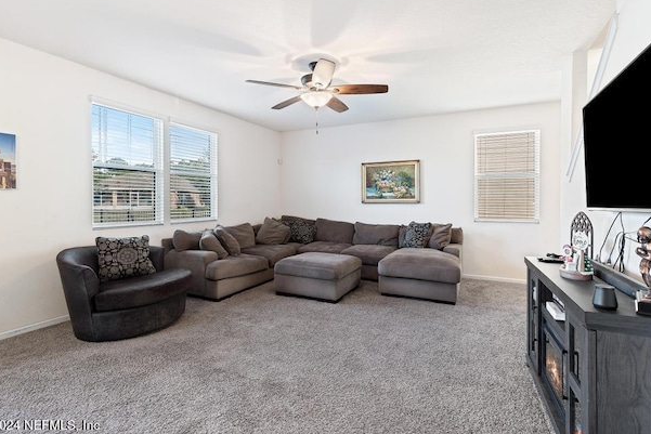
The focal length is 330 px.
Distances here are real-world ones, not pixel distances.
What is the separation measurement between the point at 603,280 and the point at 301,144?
538 centimetres

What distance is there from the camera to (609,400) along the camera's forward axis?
1195mm

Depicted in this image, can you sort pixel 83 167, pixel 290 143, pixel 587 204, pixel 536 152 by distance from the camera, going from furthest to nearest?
pixel 290 143 → pixel 536 152 → pixel 83 167 → pixel 587 204

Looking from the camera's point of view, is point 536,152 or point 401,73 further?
point 536,152

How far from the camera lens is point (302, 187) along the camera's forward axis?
6441 mm

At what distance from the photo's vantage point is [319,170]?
20.6 ft

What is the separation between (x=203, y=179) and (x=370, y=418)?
4124 mm

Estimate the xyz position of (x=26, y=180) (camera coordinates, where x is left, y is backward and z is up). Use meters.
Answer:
(2.73, -2.98, 0.34)

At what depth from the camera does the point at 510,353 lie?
2.52 meters

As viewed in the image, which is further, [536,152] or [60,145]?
[536,152]

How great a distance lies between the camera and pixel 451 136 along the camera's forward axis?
16.9 feet

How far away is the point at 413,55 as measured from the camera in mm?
3091

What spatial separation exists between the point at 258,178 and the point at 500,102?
406 centimetres

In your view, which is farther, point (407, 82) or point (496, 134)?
point (496, 134)

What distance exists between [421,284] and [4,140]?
14.2 feet

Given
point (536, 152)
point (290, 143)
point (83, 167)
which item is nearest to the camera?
point (83, 167)

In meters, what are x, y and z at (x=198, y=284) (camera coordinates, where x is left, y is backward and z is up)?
(1.52, -3.91, -0.81)

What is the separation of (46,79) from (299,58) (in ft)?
7.93

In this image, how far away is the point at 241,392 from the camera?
2.02m

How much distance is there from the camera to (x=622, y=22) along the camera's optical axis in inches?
76.9

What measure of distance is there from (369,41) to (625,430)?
2.90m

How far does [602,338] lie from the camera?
1.19 m

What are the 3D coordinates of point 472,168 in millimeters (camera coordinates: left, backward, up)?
(-2271, -5031, 751)
